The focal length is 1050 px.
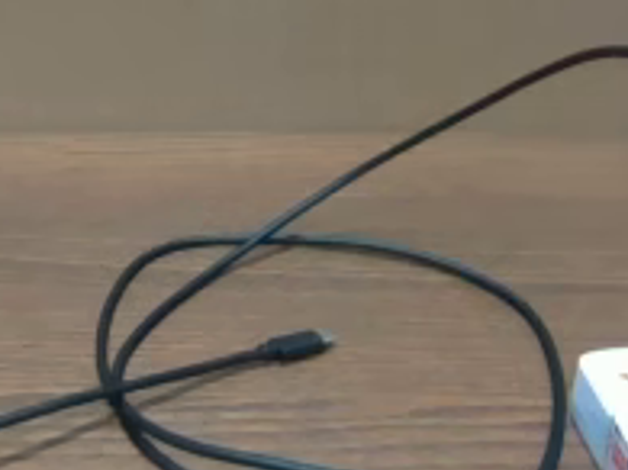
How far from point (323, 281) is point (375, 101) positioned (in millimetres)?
183

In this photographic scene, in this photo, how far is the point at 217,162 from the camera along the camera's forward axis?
1.957 feet

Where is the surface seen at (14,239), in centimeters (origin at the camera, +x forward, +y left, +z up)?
(50.5, 14.8, -0.3)

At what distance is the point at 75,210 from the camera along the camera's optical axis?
0.536m

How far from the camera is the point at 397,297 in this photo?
48.7 cm

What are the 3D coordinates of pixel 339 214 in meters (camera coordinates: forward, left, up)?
(0.551, -0.011, 0.011)

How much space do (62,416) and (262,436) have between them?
0.247 feet

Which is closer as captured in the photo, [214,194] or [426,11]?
[214,194]

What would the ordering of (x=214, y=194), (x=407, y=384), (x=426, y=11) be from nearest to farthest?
(x=407, y=384) < (x=214, y=194) < (x=426, y=11)

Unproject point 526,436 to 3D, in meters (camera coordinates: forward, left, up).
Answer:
(0.410, -0.074, -0.072)

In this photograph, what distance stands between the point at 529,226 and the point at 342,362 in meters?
0.158

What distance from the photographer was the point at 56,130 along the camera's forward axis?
622 mm

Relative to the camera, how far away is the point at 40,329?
441 millimetres

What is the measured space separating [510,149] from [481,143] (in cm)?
1.7

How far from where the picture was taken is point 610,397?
0.393 m

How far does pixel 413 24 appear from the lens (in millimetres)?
622

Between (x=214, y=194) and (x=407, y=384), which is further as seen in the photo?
(x=214, y=194)

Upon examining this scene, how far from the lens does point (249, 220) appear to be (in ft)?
1.763

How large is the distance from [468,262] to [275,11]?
19.2cm

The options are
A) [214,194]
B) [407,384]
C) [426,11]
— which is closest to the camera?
[407,384]

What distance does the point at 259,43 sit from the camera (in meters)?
0.616

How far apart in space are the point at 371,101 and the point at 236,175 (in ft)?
0.355
